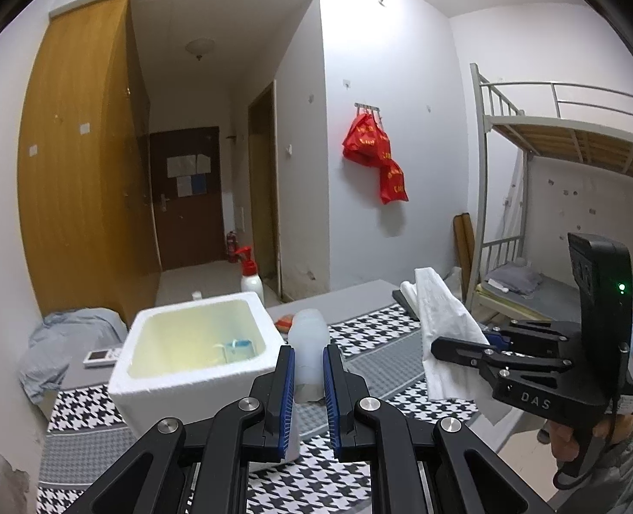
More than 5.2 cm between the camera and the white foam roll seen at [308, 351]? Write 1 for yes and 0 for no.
1

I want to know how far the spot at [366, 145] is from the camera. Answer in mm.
Estimated at 1431 mm.

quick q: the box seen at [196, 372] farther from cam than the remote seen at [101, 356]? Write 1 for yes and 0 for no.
0

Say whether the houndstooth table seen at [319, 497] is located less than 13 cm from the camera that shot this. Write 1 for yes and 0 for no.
0

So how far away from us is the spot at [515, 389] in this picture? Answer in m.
Roughly 0.108 m from the viewpoint.

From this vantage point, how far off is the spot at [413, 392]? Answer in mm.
About 363 mm from the camera.

